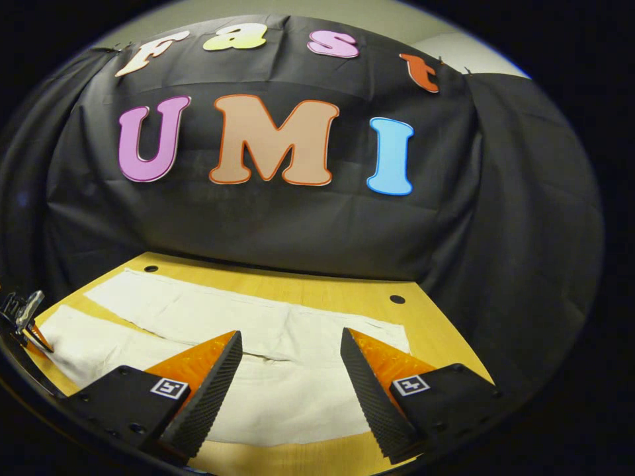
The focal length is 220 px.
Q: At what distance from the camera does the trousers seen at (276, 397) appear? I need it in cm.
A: 24.9 cm.
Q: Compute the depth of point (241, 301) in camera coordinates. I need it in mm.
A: 522 mm.
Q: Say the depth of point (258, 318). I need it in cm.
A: 46.6 cm.
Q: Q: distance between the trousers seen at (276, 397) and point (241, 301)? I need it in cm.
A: 32.6 cm.
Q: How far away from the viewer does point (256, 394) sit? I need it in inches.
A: 9.8 in.
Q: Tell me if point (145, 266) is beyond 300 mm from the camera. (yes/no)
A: Yes.
